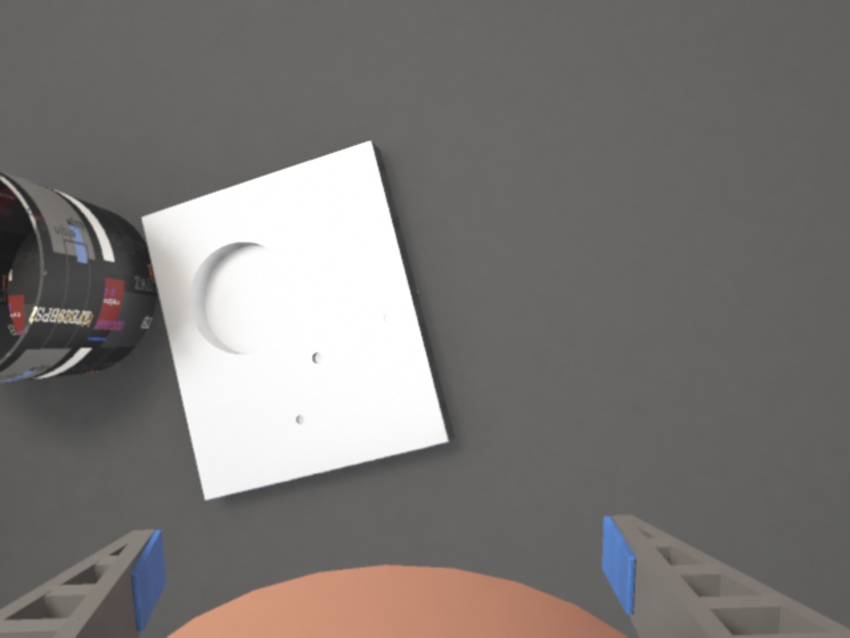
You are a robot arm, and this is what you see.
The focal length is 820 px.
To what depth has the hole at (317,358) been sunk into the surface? Approximately 0.6 cm.
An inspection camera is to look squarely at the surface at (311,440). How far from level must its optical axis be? Approximately 90 deg.
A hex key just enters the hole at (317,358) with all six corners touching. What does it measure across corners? Approximately 0.6 cm.
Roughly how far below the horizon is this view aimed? Approximately 78 deg.
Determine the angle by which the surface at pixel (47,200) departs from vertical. Approximately 2 deg.
